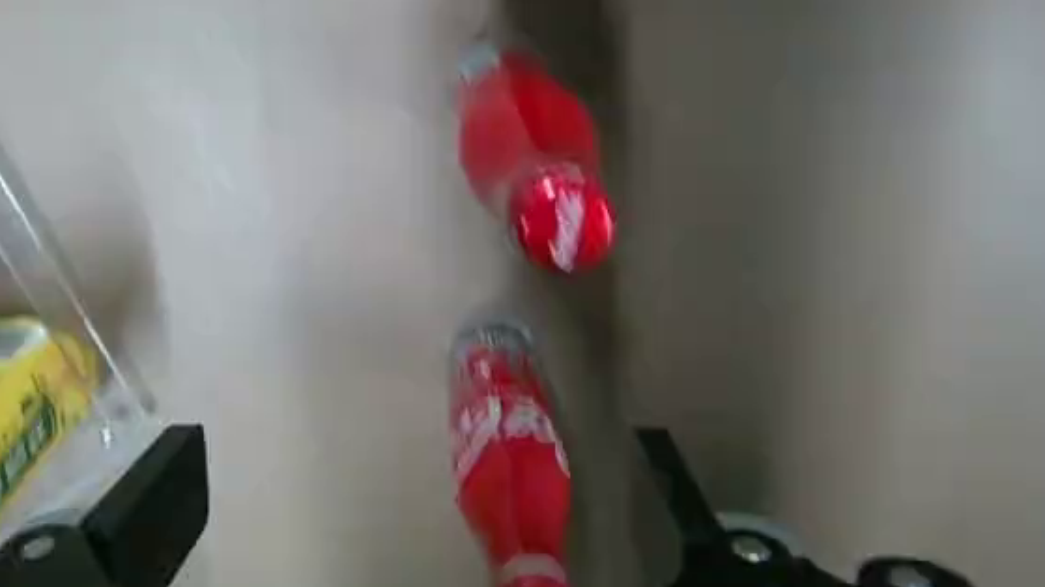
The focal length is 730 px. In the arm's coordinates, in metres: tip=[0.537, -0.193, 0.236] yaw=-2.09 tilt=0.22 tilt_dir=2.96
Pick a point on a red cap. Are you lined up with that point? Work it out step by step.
Red cap: at (559, 212)
Spot straight below the gripper: (419, 155)
Error right in the picture ≈ 0.039 m
Error up in the picture ≈ 0.033 m (as if seen from straight overhead; perspective puts the point's pixel below the landing spot)
Picture right, in the arm's axes = (cos(yaw), sin(yaw)) = (cos(-2.09), sin(-2.09)) = (-0.496, -0.868)
Picture up, in the arm's axes = (-sin(yaw), cos(yaw)) = (0.868, -0.496)
Move = error right * picture right + error up * picture up = 0.039 * (-0.496, -0.868) + 0.033 * (0.868, -0.496) = (0.009, -0.050) m
New position = tip + move = (0.537, -0.193) + (0.009, -0.050) = (0.546, -0.243) m
Distance to move = sqrt(0.009^2 + (-0.050)^2) = 0.051 m
Lined up (within 0.02 m)? 0.051 >= 0.02, so no
